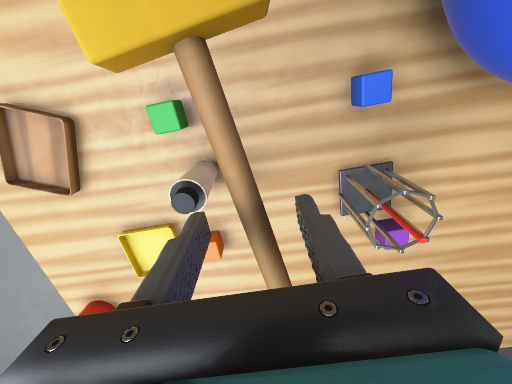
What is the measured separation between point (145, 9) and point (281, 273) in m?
0.16

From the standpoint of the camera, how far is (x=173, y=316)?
0.198 ft

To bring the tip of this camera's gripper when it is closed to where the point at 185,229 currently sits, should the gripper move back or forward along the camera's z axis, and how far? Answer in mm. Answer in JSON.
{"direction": "back", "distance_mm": 21}

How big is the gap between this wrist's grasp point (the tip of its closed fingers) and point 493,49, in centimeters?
32.4

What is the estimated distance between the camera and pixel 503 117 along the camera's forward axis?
432 millimetres

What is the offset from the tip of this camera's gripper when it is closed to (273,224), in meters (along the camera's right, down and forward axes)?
(0.044, 0.060, 0.377)

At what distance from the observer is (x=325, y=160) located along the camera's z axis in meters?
0.47

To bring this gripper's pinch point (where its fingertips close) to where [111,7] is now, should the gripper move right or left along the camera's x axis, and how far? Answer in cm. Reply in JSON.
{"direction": "left", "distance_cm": 5.9}

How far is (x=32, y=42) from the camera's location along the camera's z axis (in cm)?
38.8

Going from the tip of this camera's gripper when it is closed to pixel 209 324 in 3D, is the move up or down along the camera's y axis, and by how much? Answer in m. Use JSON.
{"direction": "down", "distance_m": 0.017}

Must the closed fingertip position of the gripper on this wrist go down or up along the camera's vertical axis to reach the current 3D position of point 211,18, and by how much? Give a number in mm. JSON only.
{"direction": "up", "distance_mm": 95}

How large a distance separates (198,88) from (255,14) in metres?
0.05

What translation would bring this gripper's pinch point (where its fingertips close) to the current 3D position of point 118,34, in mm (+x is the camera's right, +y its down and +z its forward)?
(-58, -86, -52)

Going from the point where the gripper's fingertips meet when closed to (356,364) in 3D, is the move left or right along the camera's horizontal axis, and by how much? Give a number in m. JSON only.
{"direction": "right", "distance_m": 0.022}

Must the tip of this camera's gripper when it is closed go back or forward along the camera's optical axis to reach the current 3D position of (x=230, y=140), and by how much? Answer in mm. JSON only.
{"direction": "back", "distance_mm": 24}

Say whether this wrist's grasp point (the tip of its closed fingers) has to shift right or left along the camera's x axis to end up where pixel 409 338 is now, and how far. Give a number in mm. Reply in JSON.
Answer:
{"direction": "right", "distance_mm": 33}

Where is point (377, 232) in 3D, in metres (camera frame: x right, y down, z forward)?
(0.280, 0.093, 0.519)

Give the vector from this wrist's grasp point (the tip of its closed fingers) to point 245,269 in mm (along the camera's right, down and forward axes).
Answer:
(-24, 184, 431)

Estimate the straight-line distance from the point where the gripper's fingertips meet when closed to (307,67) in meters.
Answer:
0.36
